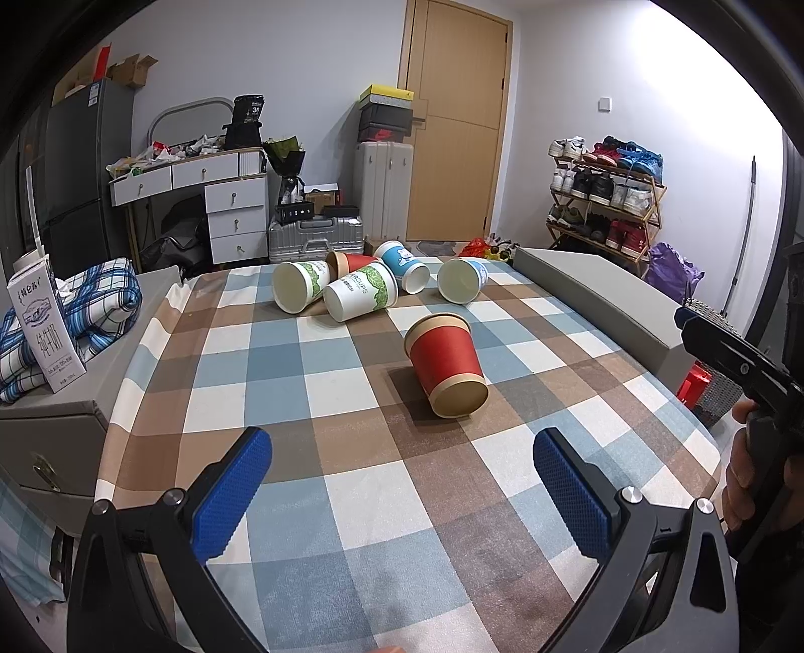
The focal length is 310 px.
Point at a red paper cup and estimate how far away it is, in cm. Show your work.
Position in the image: (439, 347)
Opposite edges: (430, 315), (460, 416)
Apparent span = sqrt((460 - 430)**2 + (416 - 315)**2) = 105 px
Actual span ~ 9.9 cm
Depth = focal length * actual span / apparent span = 310 * 9.9 / 105 = 29.2 cm
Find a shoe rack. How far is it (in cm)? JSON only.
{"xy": [651, 223], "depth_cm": 102.6}
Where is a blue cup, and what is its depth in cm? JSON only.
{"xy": [411, 275], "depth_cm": 47.8}
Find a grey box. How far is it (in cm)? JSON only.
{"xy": [305, 239], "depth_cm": 137.7}
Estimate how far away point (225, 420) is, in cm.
24.4
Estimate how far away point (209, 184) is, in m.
1.226
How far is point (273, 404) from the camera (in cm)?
27.0
